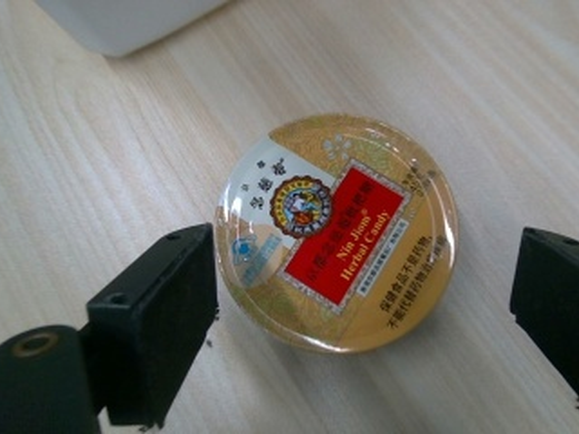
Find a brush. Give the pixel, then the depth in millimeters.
no brush in this image
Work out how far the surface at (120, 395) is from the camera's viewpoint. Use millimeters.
68 mm
